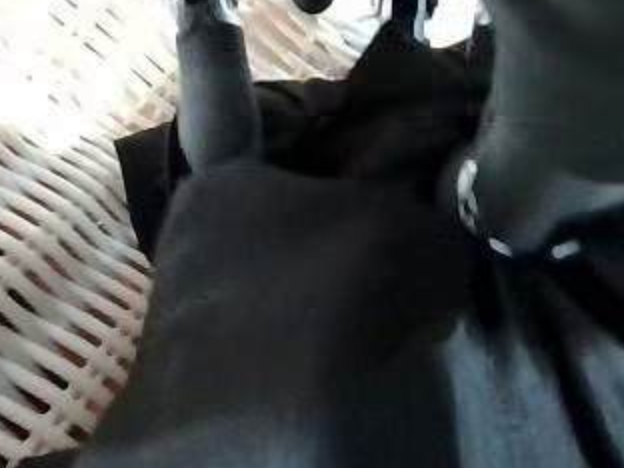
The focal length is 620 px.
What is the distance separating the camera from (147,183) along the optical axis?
0.183 meters

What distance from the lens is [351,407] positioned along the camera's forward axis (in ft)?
0.270

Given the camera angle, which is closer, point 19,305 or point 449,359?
point 449,359

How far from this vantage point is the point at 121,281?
7.59 inches

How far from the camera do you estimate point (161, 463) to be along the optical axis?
0.082 meters

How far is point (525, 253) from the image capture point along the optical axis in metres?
0.099

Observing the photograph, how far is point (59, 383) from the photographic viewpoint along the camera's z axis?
163mm

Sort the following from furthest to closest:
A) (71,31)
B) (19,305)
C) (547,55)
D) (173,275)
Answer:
1. (71,31)
2. (19,305)
3. (173,275)
4. (547,55)

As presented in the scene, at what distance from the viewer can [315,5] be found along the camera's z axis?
7.00 inches

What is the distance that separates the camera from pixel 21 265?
0.577ft

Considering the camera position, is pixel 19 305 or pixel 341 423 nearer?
pixel 341 423

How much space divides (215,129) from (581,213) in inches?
2.98

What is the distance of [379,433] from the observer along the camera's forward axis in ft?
0.266

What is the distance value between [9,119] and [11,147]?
14mm

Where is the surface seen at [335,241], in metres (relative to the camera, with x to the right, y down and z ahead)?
(0.004, 0.001, 0.101)

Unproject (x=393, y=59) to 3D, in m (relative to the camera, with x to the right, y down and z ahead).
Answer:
(0.017, -0.038, 0.132)

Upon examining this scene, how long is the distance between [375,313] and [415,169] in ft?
0.108

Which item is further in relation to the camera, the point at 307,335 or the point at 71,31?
the point at 71,31

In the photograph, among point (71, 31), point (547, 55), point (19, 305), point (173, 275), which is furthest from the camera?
point (71, 31)

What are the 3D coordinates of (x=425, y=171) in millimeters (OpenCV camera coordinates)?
(20, -11, 111)

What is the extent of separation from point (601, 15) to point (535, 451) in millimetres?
54

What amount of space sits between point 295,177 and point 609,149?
56 mm

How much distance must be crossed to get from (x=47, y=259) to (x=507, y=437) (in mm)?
143
